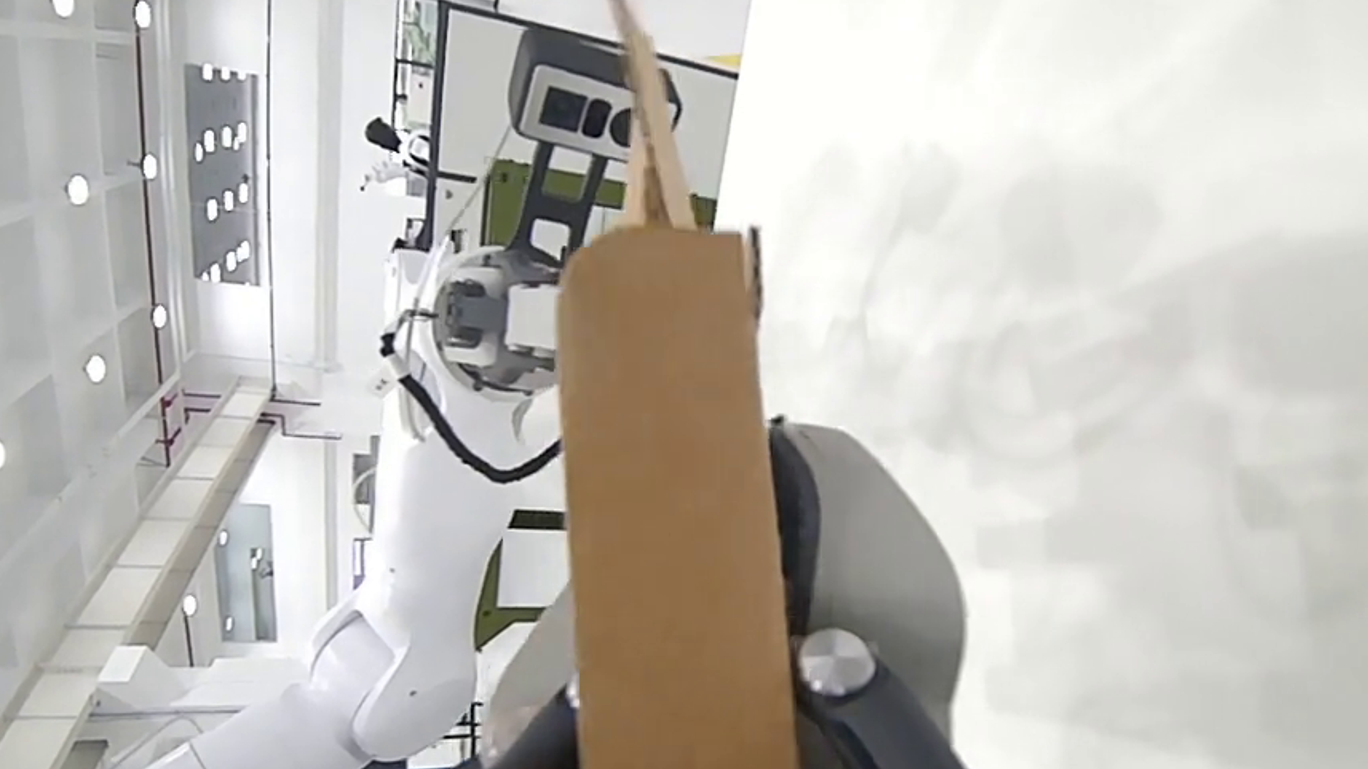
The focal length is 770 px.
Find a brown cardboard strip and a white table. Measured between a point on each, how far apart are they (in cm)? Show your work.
Brown cardboard strip: pixel (676, 565), depth ~ 8.6 cm
White table: pixel (1346, 310), depth ~ 19.6 cm
Gap across the image ~ 17.5 cm
Depth gap = 19.6 - 8.6 = 11.0 cm
Total distance = sqrt(gap across the image**2 + depth gap**2) = sqrt(17.5**2 + 11.0**2) = 20.7 cm
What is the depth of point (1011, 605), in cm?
31.9
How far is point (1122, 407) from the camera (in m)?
0.266
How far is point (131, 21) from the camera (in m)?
5.357
